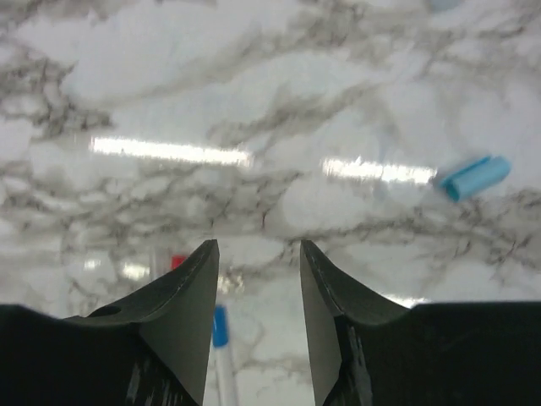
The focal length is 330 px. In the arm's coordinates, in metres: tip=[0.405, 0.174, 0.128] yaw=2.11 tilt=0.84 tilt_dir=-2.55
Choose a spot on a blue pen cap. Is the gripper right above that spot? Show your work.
Blue pen cap: at (221, 334)
Going straight down, the gripper lands at: (273, 225)
Gap right in the image ≈ -0.042 m
Gap up in the image ≈ -0.086 m
Image right, in the arm's axes = (cos(yaw), sin(yaw)) = (cos(2.11), sin(2.11)) = (-0.513, 0.858)
Image up, in the arm's axes = (-sin(yaw), cos(yaw)) = (-0.858, -0.513)
Move = gap right * image right + gap up * image up = -0.042 * (-0.513, 0.858) + (-0.086) * (-0.858, -0.513) = (0.095, 0.008) m
Goal = tip + move = (0.405, 0.174) + (0.095, 0.008) = (0.500, 0.182) m
Length of the move = sqrt(0.095^2 + 0.008^2) = 0.095 m
Lined up (within 0.02 m)? 0.095 >= 0.02, so no
